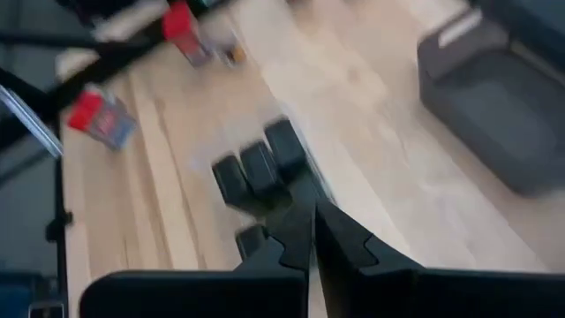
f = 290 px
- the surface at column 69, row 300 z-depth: 420 mm
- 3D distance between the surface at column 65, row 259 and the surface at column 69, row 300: 67 mm
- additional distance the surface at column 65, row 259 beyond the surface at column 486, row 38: 107 mm
